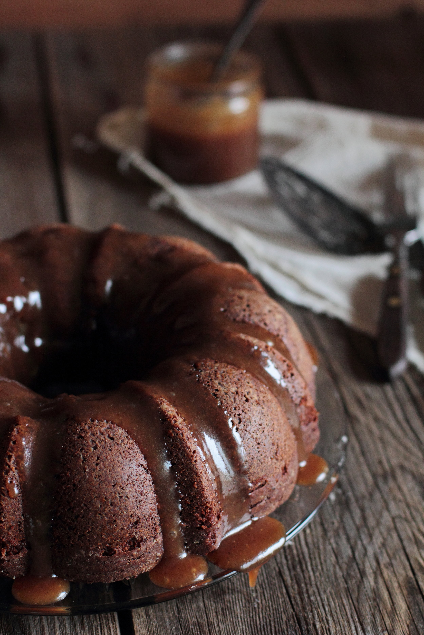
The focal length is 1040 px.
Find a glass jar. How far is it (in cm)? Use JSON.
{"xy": [202, 112], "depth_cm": 64.4}
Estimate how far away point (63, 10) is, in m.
0.905
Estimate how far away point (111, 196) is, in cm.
67.4
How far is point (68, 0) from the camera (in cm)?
89.8
